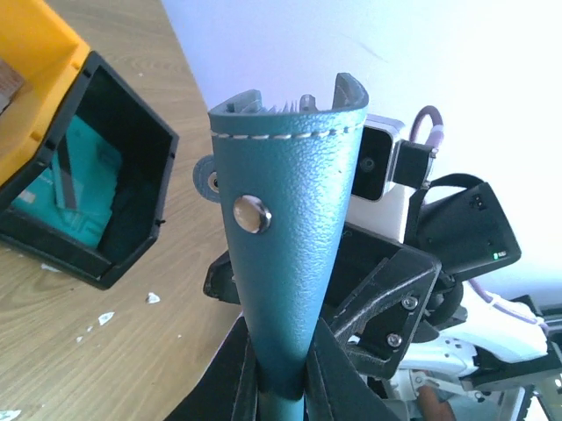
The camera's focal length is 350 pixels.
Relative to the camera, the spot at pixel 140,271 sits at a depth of 15.4 inches.
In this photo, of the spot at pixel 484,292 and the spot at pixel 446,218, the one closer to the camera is the spot at pixel 446,218.
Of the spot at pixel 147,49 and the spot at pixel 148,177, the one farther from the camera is the spot at pixel 147,49.
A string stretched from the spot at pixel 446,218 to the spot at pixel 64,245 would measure 11.4 inches.
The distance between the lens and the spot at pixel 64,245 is 10.6 inches.
